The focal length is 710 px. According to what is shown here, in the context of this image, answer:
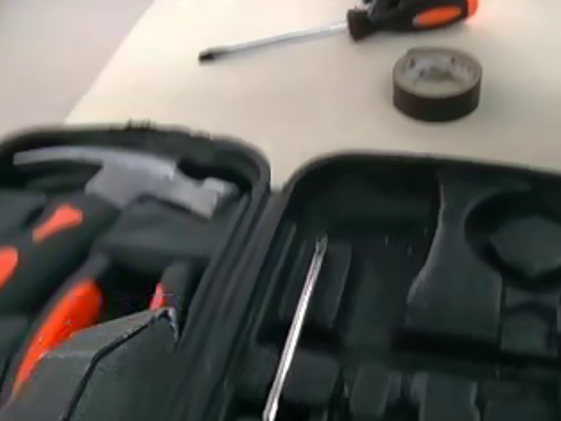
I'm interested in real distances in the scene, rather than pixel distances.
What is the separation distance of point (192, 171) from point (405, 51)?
7.37 inches

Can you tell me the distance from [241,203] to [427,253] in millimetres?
80

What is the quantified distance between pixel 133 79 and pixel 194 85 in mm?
40

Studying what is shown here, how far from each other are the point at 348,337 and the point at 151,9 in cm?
35.6

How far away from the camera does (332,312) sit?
0.263 metres

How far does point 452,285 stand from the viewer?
0.258 m

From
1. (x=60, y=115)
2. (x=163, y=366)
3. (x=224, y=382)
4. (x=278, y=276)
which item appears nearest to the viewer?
(x=163, y=366)

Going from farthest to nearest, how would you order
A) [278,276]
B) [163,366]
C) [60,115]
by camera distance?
[60,115]
[278,276]
[163,366]

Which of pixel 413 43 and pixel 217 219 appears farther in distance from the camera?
pixel 413 43

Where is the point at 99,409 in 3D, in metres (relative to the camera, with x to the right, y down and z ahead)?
(-0.019, 0.021, 0.075)

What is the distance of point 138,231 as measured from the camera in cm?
29.9

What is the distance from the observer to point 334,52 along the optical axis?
459mm

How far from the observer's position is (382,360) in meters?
0.248

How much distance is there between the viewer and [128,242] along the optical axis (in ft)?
0.960

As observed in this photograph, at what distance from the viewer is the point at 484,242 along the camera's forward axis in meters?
0.279

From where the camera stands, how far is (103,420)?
75 mm

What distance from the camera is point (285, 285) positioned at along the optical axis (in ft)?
0.906

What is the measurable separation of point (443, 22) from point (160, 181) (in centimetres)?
24.1

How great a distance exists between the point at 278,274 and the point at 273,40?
0.241 meters

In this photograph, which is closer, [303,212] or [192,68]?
[303,212]

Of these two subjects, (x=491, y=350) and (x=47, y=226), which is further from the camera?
(x=47, y=226)

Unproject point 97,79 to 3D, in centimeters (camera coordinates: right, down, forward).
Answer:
(-11.1, -7.9, 46.2)

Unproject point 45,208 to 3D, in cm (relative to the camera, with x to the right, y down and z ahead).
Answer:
(-9.9, 0.0, 31.5)
